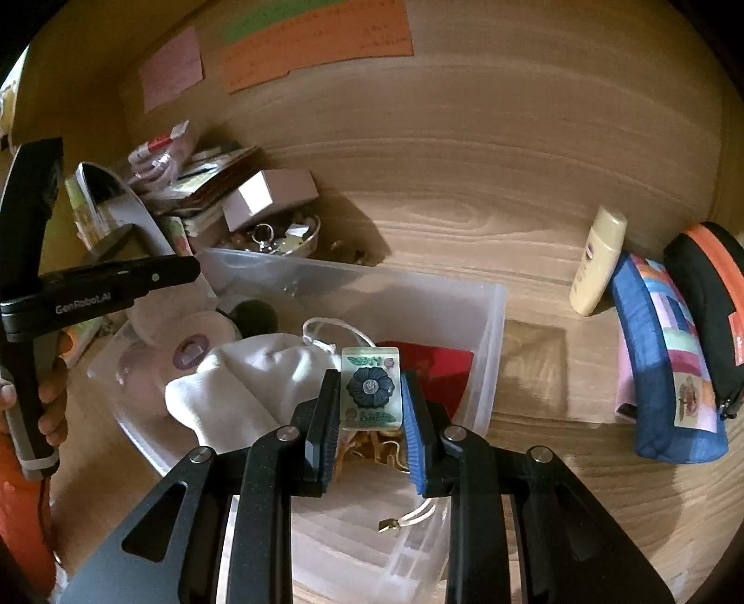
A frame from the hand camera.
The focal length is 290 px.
Operator: Pushing a blind up over this picture from the bottom, which disappears first: the lotion bottle at column 605, row 239 or the dark flower at column 370, row 386?
Robot: the dark flower
Operator: If I stand where the camera is, which way do I move my hand to go from the dark flower at column 370, row 386 to the lotion bottle at column 605, row 239, right or left?
Robot: right
Operator: Would the lotion bottle at column 605, row 239 be cut away before the middle if you cropped the photo bit by bit from its left side?
Robot: no
